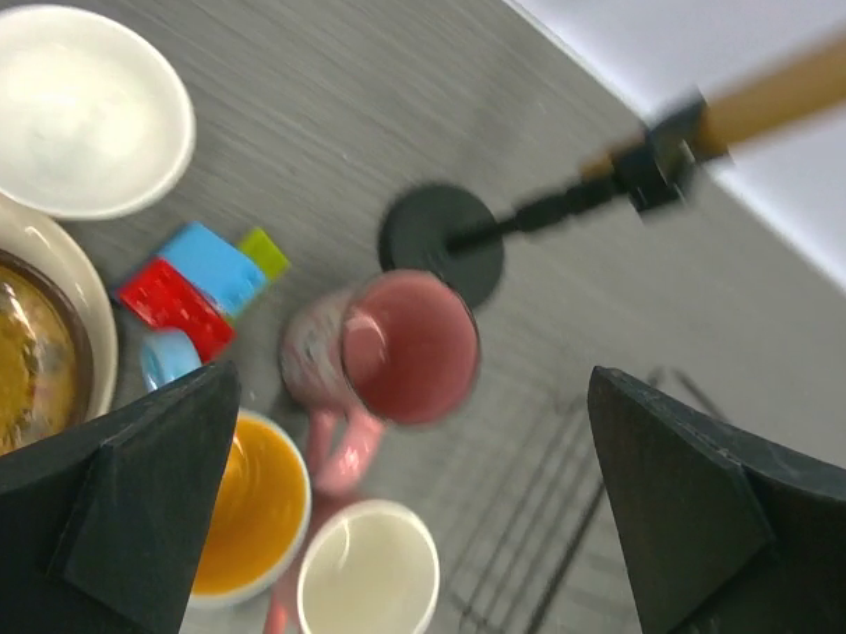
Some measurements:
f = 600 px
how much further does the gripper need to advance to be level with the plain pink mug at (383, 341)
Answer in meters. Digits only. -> 0.179
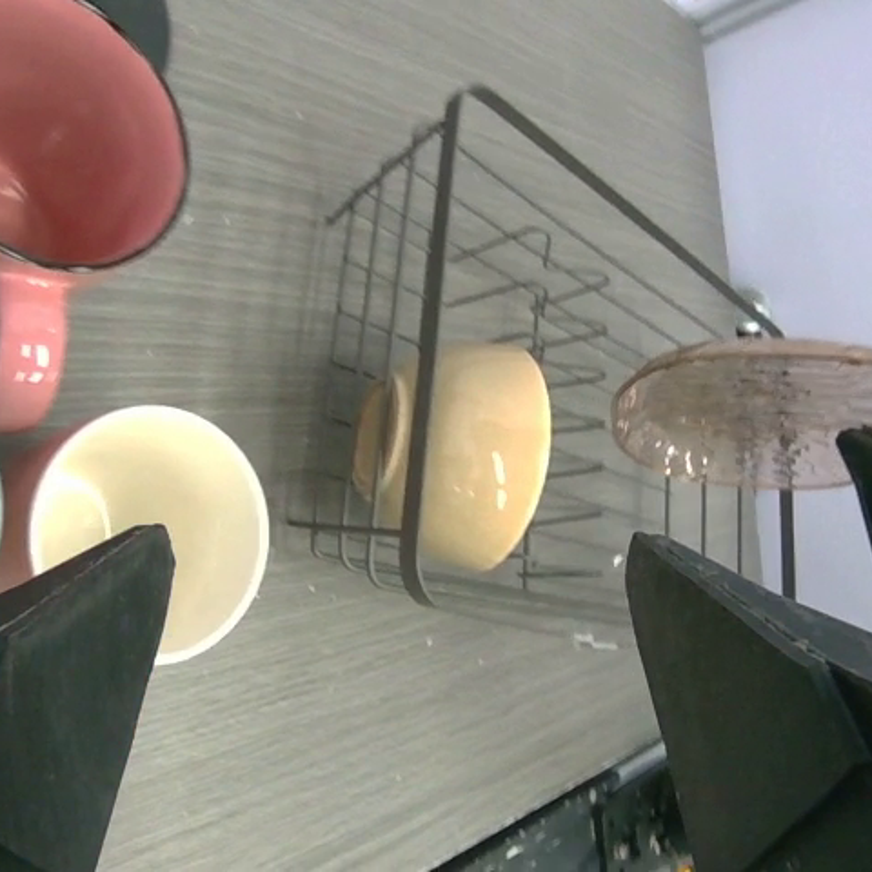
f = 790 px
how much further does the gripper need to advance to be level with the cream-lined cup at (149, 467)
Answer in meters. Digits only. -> 0.096
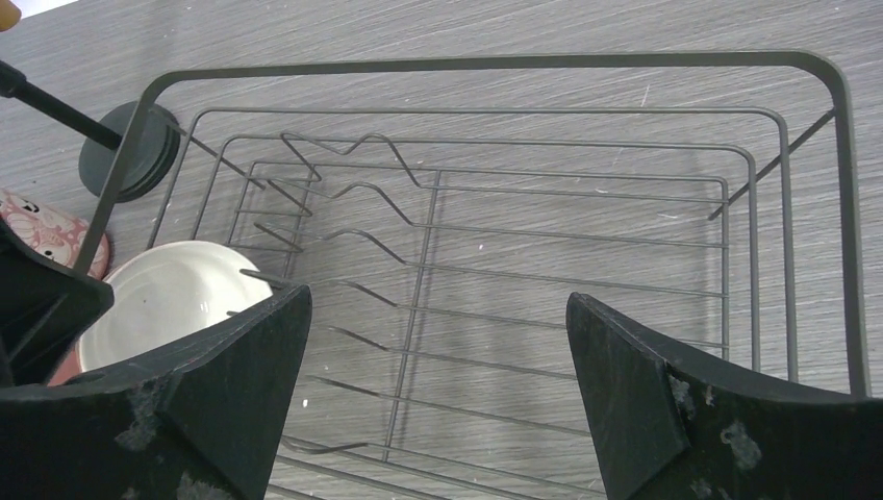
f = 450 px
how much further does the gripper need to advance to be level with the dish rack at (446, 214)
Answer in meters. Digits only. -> 0.164
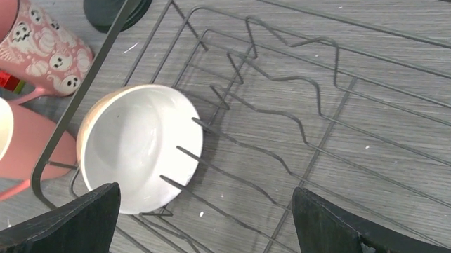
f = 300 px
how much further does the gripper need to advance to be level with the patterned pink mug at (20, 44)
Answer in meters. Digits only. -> 0.216
